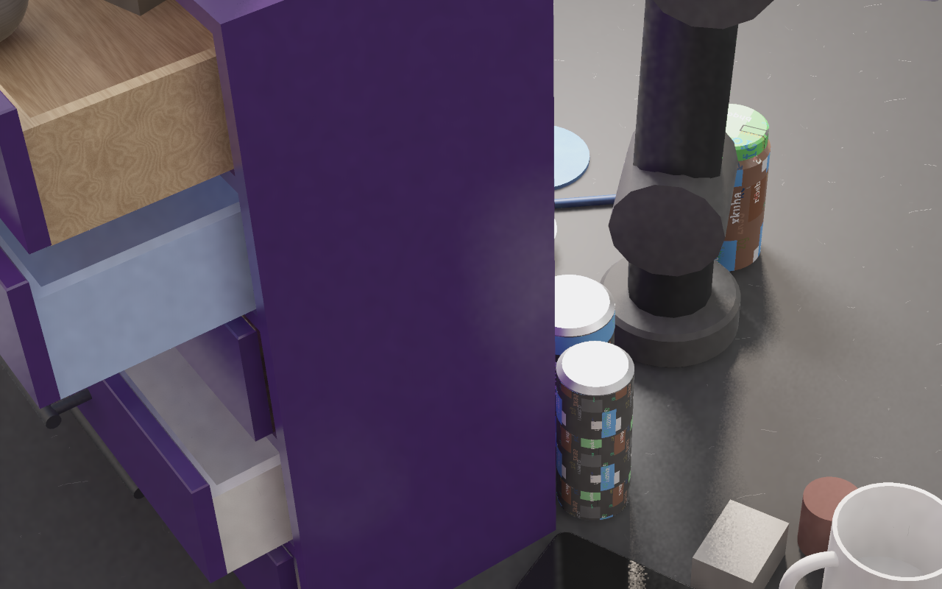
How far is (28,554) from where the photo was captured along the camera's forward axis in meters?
1.220

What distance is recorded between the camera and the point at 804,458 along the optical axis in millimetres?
1263

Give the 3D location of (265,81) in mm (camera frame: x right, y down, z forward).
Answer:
(-102, -105, 844)

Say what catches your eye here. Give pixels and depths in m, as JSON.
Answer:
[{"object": "can", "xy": [594, 429], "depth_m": 1.158}]

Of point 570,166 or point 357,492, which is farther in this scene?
point 570,166

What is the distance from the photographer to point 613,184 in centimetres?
152.0

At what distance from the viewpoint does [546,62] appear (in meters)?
0.954

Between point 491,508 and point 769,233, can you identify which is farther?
point 769,233

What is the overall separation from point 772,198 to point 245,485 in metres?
0.649

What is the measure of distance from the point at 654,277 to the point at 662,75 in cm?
18.5

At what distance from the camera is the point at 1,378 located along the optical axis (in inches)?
53.52

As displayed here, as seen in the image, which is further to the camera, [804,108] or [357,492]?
[804,108]

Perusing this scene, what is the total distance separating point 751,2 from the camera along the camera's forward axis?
1.012 meters

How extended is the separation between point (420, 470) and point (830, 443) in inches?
13.90

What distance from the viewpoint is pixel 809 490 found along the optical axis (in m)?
1.179

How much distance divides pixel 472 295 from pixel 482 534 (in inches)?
8.53

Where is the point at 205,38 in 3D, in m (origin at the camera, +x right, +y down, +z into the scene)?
(-0.152, -0.146, 0.976)

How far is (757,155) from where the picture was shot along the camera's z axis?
135.3cm
